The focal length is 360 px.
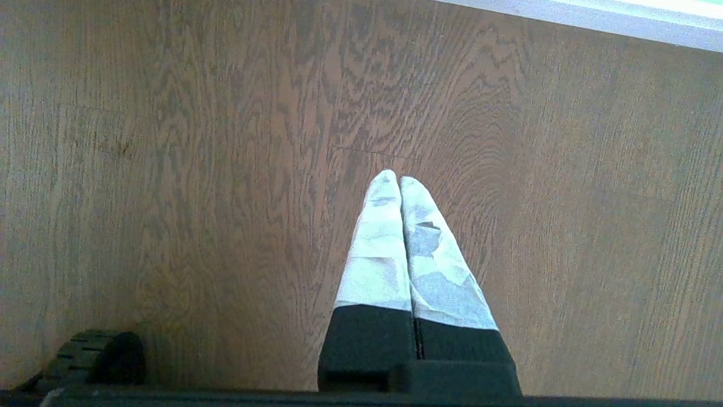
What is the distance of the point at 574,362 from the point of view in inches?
24.23

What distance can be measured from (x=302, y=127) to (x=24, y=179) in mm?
411

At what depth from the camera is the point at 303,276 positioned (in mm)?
562

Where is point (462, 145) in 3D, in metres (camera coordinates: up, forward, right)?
(0.091, 0.536, 0.146)

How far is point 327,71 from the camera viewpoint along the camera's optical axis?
0.510m

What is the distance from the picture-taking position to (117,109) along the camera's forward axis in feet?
1.670

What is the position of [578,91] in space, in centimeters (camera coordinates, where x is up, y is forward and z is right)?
(16.9, 52.6, 31.4)

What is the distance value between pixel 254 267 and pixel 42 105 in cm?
37.4

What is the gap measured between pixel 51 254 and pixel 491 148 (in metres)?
0.677

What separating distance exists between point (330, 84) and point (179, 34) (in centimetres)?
21.7

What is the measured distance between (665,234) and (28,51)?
3.221 ft

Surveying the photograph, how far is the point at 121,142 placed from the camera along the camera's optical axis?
517mm

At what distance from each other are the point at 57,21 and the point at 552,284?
0.822 metres

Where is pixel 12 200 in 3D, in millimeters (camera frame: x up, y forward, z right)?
(10, 524, -513)

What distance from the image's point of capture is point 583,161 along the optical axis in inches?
21.57

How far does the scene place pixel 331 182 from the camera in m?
0.539

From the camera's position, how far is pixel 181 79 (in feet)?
1.659

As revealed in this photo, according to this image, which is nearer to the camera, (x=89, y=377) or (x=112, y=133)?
(x=89, y=377)

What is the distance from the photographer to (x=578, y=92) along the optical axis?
0.526 m
